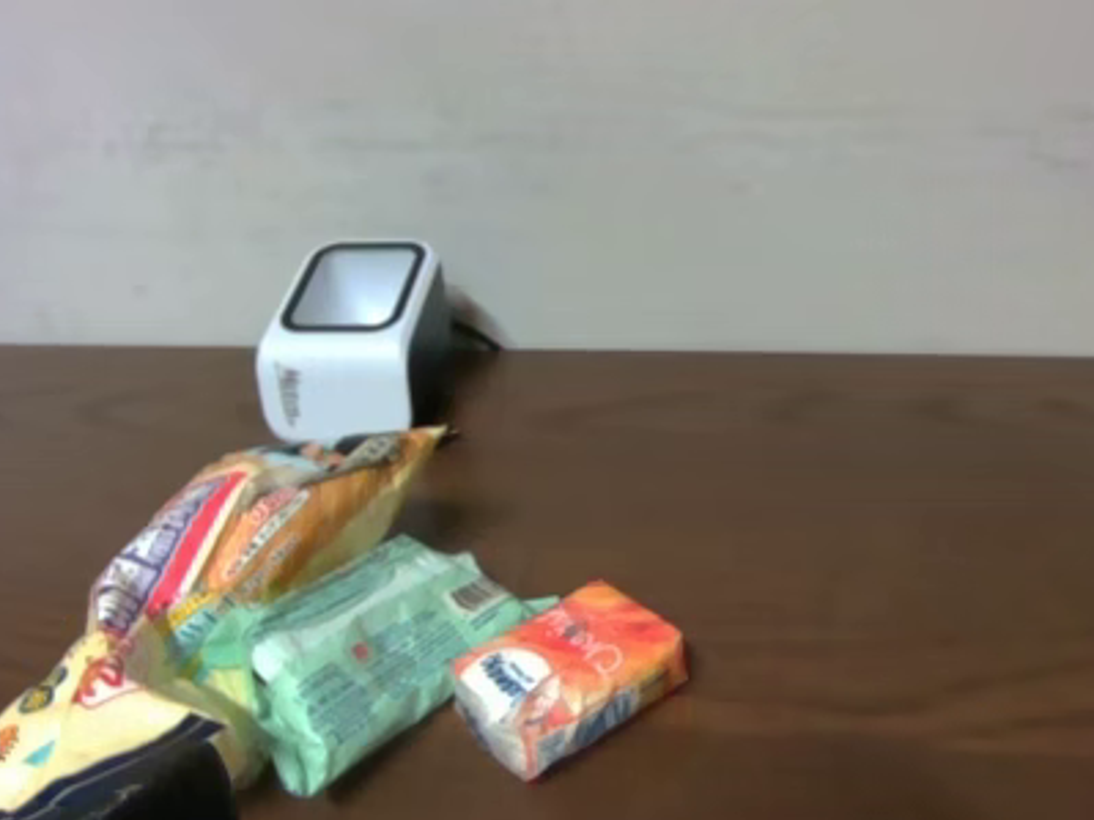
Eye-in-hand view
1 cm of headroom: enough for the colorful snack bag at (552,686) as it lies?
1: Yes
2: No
2: No
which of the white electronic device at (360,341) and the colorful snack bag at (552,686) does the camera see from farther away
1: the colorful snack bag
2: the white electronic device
2: the white electronic device
